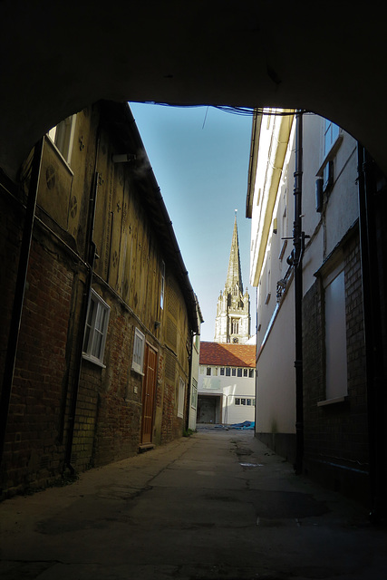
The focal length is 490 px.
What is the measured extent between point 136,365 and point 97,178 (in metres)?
4.41

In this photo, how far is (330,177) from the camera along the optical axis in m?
6.57

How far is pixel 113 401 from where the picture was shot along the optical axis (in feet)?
26.9

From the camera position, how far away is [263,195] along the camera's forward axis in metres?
17.9

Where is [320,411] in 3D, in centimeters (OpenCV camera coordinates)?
(171, 164, 659)

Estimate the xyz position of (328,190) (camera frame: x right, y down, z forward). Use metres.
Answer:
(1.85, -1.36, 6.70)

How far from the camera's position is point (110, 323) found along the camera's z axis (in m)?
7.88

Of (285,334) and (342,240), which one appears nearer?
(342,240)

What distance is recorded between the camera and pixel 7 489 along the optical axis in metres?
4.41

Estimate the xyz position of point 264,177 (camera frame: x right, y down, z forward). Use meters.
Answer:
(2.47, -3.95, 17.14)

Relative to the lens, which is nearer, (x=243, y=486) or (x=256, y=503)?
(x=256, y=503)

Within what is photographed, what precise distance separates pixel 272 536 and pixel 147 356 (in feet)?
26.5

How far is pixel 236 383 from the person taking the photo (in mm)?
51969

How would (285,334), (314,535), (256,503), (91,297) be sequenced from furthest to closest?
(285,334) > (91,297) > (256,503) > (314,535)

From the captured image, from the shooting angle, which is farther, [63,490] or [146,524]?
[63,490]

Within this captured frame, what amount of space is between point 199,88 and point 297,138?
5.99m

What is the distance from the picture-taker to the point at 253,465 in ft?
29.7

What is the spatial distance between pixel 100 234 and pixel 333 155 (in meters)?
3.45

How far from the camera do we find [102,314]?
7.59 m

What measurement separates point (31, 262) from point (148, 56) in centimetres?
226

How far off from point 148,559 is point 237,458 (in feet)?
27.2

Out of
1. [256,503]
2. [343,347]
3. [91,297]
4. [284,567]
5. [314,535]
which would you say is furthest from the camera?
[91,297]

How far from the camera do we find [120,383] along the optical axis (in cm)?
868
